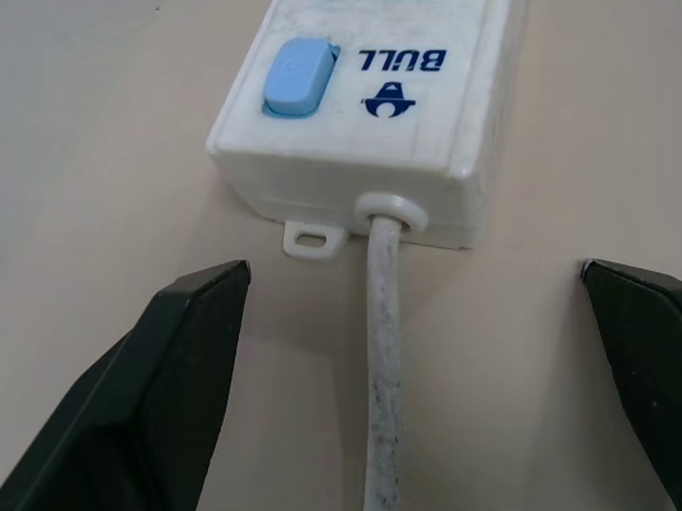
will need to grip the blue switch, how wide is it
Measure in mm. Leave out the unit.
11
